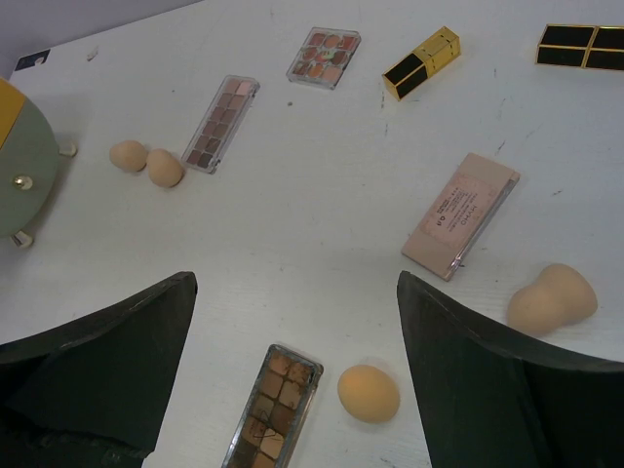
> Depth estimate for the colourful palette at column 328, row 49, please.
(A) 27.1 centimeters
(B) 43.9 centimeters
B
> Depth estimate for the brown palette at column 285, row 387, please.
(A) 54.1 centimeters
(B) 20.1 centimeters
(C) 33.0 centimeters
C
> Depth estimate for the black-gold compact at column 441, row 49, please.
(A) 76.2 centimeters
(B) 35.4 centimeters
B
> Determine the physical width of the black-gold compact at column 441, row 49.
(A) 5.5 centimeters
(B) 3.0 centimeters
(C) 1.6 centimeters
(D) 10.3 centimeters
B
